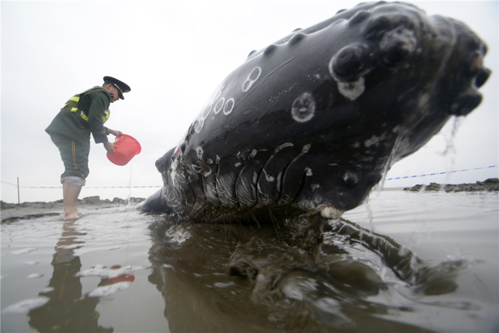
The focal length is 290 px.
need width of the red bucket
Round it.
1 ft
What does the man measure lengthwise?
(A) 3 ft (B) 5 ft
B
